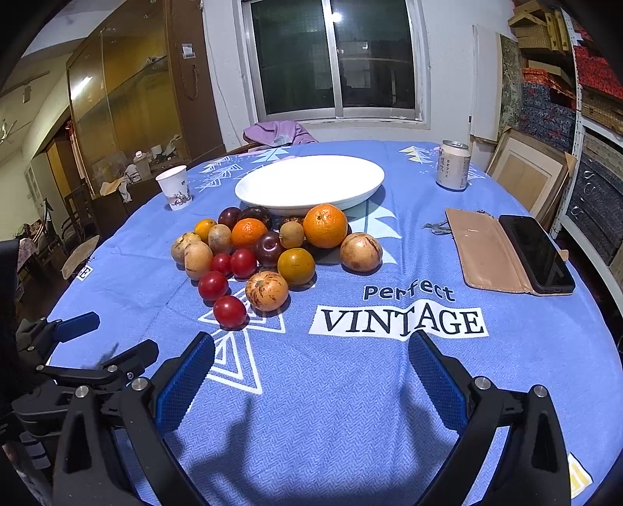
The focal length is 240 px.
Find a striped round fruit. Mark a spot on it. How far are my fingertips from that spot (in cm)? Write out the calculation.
Where the fingertips would meet: at (314, 332), depth ~ 12.9 cm
Striped round fruit: at (267, 291), depth ~ 20.5 cm
Ahead = object depth - fingertip depth = 20.5 - 12.9 = 7.6 cm
Right of the fingertips ~ -4.1 cm
Down from the fingertips ~ -1.4 cm
Straight-line distance = sqrt(ahead**2 + right**2 + down**2) = sqrt(7.6**2 + (-4.1)**2 + (-1.4)**2) = 8.7 cm
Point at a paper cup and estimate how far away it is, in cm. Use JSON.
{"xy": [175, 188], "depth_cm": 42.5}
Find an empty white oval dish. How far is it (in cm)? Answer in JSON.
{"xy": [312, 181], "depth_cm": 44.1}
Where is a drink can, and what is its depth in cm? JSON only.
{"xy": [453, 164], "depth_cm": 35.8}
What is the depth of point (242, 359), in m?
0.176
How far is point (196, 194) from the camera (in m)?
0.510
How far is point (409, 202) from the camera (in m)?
0.359
